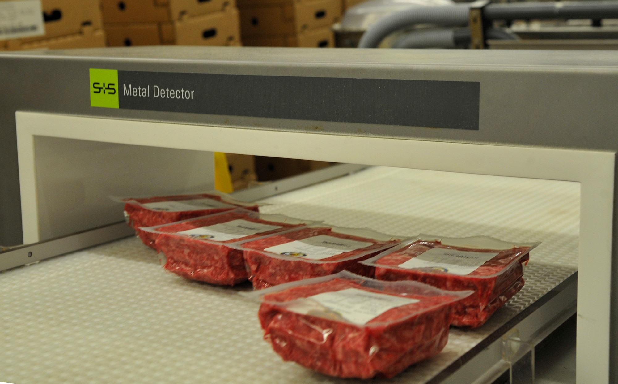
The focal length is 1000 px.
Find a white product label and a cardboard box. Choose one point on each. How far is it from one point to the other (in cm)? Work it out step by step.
White product label: at (349, 304), depth ~ 87.3 cm
Cardboard box: at (179, 31), depth ~ 227.1 cm
Gap in the image plane ~ 56.5 cm
Depth gap = 227.1 - 87.3 = 139.8 cm
Distance = sqrt(gap in the image plane**2 + depth gap**2) = sqrt(56.5**2 + 139.8**2) = 150.8 cm
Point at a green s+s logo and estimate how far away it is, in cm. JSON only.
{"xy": [103, 88], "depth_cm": 109.5}
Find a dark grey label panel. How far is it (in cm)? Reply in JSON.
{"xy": [306, 98], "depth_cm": 95.4}
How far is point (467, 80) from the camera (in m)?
0.86
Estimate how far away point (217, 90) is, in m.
1.01
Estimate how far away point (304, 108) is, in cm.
95.8
